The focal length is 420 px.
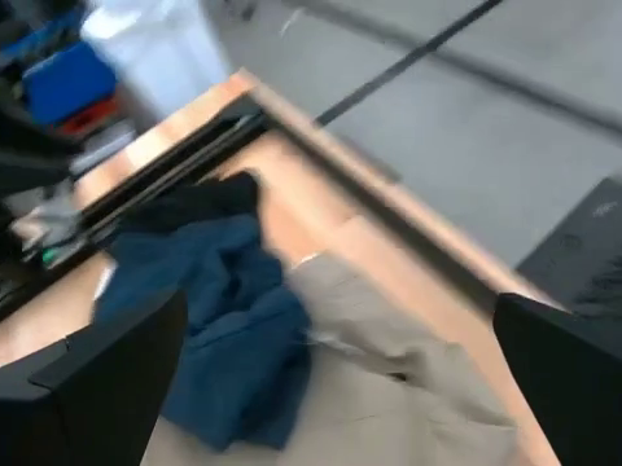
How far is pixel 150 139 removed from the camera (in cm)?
65.5

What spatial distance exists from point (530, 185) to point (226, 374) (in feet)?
4.141

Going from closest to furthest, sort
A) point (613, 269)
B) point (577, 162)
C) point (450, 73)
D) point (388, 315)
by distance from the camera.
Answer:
point (388, 315), point (613, 269), point (577, 162), point (450, 73)

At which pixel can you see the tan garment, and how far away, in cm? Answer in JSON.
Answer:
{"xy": [393, 350], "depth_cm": 31.9}

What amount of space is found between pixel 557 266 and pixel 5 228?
64.2cm

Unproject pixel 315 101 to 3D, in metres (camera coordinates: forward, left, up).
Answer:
(1.844, -0.019, 0.575)

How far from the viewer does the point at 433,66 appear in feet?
5.717

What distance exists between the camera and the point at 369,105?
172.1 cm

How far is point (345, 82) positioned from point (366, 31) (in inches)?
15.71

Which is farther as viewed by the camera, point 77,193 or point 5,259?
point 77,193

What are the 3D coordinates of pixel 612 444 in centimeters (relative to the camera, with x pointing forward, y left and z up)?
(7.3, -5.2, -3.7)

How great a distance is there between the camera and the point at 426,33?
1900mm

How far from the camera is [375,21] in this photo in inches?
82.63

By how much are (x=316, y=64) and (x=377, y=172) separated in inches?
68.32

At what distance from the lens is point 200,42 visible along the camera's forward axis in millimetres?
1632

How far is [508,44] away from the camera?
1.681 metres

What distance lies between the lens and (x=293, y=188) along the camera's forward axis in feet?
1.634

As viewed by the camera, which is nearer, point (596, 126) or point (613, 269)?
point (613, 269)
